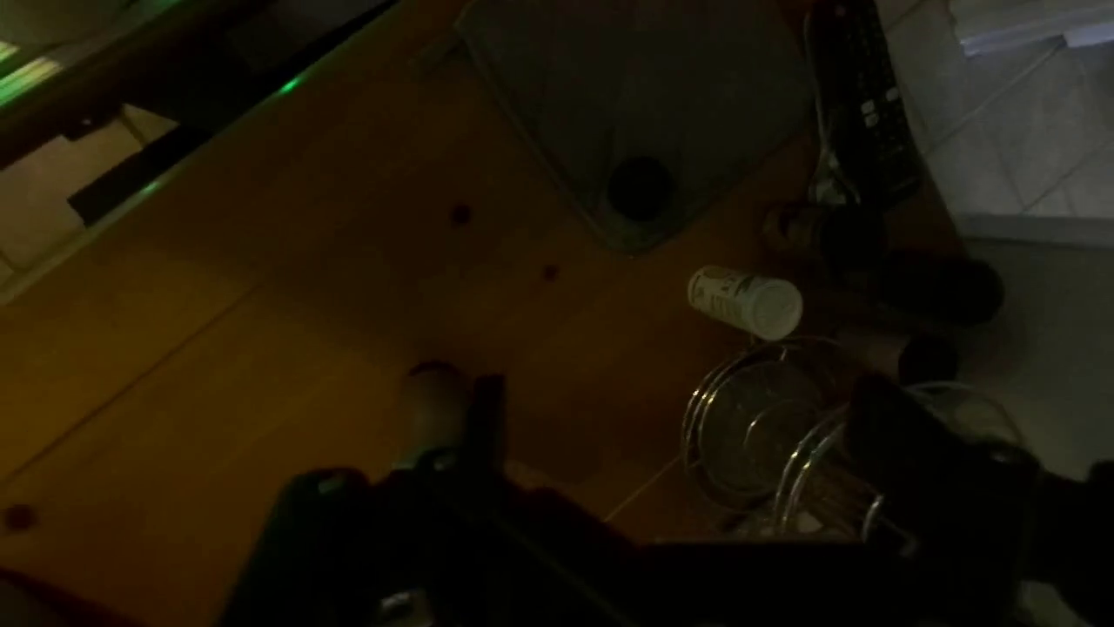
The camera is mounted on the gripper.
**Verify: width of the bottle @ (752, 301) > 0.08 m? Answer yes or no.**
No.

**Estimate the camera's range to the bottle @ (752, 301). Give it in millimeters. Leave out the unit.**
425

